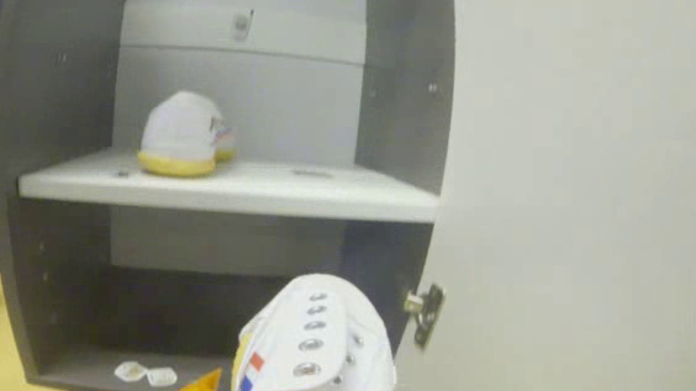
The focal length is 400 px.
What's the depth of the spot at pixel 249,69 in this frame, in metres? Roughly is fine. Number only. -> 0.50
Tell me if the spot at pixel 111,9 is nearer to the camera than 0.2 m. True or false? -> False
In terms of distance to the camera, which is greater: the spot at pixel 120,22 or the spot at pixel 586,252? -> spot at pixel 120,22
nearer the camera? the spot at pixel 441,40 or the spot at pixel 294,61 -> spot at pixel 441,40
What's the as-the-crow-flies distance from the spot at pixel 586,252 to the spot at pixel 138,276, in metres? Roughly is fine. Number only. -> 0.49
